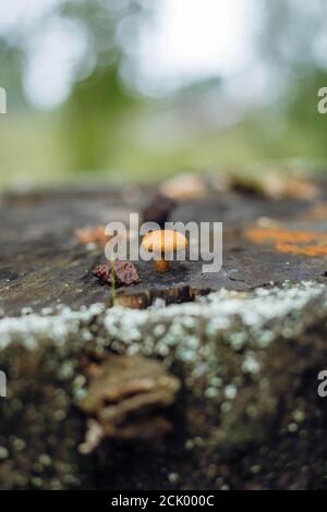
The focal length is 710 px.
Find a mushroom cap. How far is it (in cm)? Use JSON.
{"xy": [164, 241], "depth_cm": 23.7}
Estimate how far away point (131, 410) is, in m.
0.206
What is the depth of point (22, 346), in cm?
21.3
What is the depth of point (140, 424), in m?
0.210
